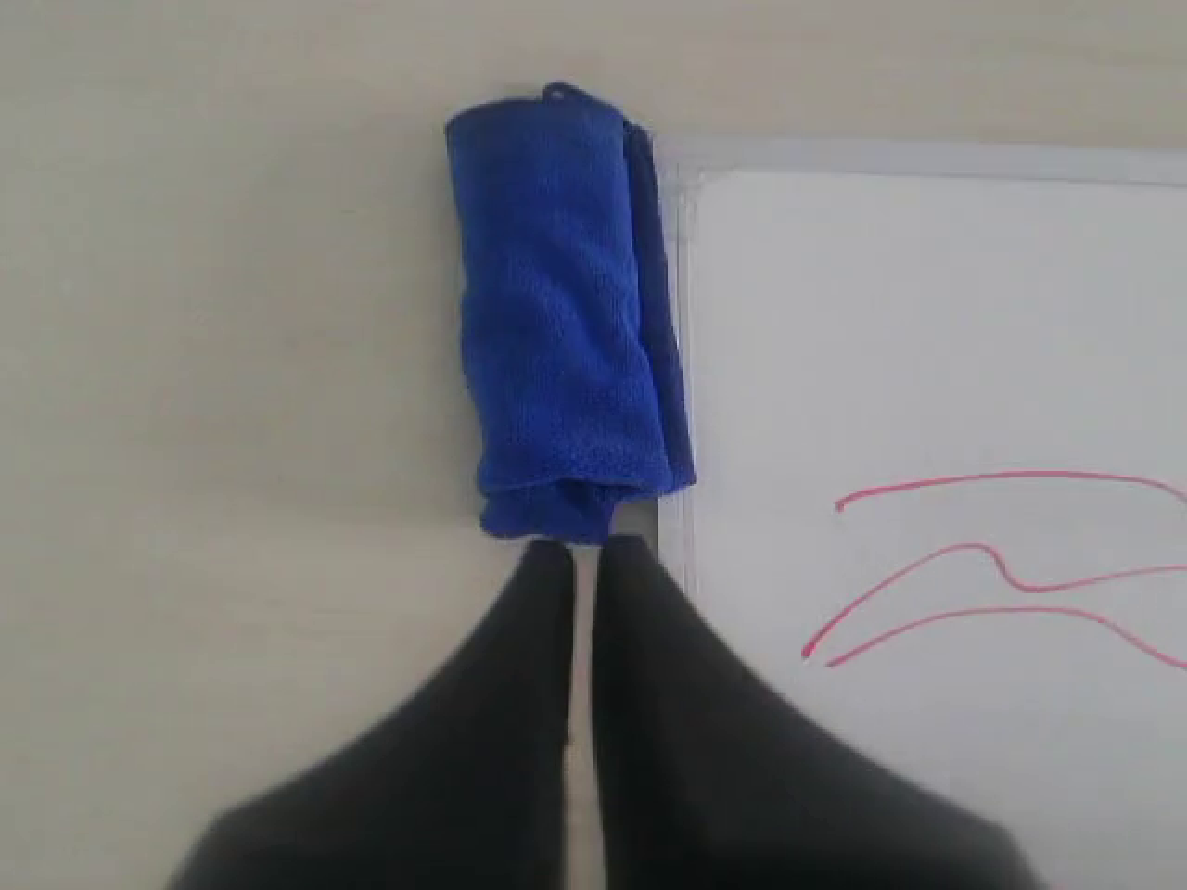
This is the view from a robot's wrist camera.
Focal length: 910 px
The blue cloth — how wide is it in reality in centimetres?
About 7.7cm across.
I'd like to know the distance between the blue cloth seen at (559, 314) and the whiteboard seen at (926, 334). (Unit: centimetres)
Estimated: 15.0cm.
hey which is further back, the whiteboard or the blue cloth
Looks like the whiteboard.
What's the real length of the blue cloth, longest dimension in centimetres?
My estimate is 16.1cm.
